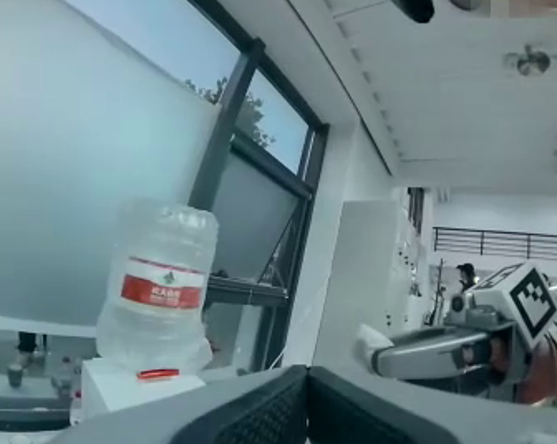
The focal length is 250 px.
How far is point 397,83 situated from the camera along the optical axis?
6.010 ft

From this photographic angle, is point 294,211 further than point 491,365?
Yes

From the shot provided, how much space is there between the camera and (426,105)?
1.92 metres

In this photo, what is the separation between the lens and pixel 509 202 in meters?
5.80

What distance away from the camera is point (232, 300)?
143.5 cm

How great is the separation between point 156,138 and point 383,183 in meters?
2.36

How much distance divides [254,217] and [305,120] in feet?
3.34

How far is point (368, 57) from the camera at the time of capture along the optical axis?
1688 millimetres

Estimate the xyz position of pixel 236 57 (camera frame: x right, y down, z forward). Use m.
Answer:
(-0.285, -1.062, 1.481)

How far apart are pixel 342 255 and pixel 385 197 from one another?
1.42m

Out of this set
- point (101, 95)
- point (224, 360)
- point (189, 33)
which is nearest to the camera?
point (101, 95)

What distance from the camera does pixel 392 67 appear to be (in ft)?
5.58

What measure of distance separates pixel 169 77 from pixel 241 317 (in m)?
1.73

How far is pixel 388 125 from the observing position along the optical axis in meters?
2.35

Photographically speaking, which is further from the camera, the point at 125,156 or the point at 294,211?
the point at 294,211

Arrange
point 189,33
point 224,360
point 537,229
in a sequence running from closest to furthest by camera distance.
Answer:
point 189,33 < point 224,360 < point 537,229

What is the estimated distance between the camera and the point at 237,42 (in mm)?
1449

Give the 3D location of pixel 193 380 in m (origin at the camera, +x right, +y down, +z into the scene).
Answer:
(-0.258, 0.454, 0.634)

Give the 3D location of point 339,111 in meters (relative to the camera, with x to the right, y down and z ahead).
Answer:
(0.492, -0.935, 1.995)

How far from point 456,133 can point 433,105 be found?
0.46 m

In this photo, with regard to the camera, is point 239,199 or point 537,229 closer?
point 239,199

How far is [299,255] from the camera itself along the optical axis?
1869 mm

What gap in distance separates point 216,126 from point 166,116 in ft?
0.90
